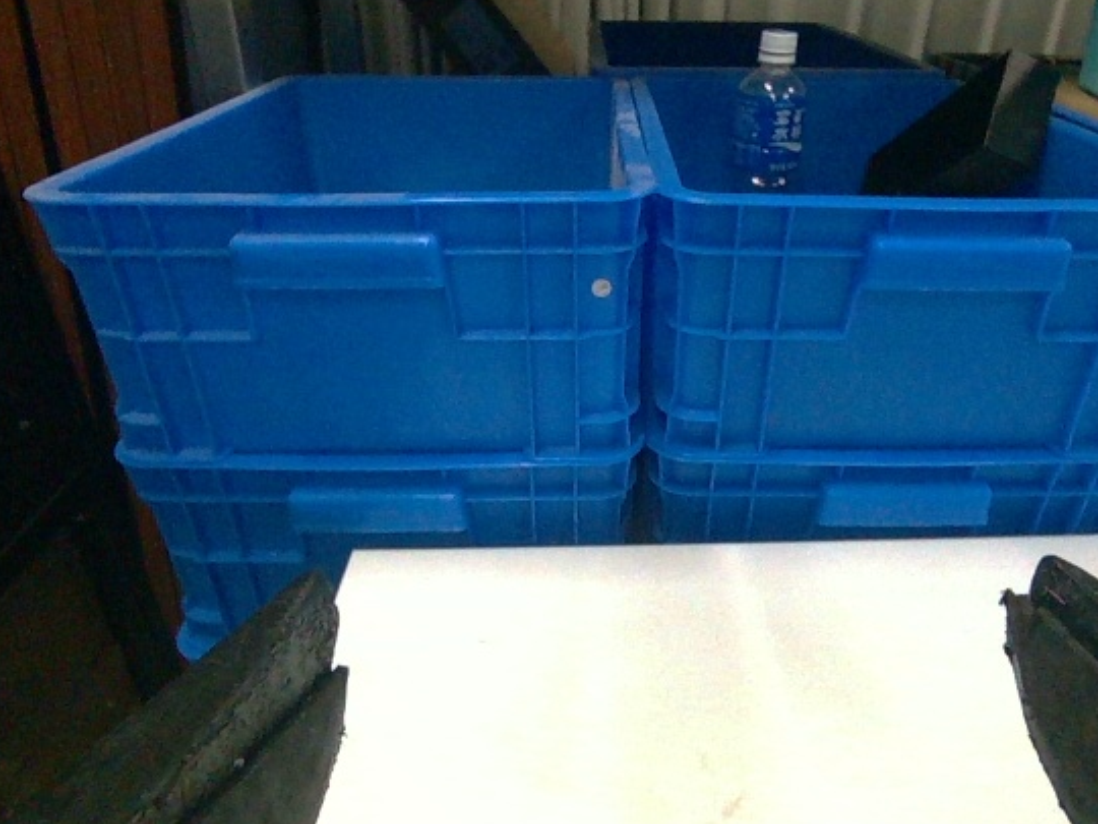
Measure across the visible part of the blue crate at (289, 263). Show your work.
Real size ≈ 29.2 cm
Opposite edges: (63, 261), (638, 268)
Apparent size = √((638 − 63)² + (268 − 261)²) = 575 px
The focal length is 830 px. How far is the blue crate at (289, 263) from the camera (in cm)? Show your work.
Distance = focal length × real size / apparent size = 830 × 29.2 / 575 = 42.1 cm
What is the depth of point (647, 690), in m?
0.401
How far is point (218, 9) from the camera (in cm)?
65.3
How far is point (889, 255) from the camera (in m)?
0.411
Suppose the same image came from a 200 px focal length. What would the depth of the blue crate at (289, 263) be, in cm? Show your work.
Distance = focal length × real size / apparent size = 200 × 29.2 / 575 = 10.2 cm
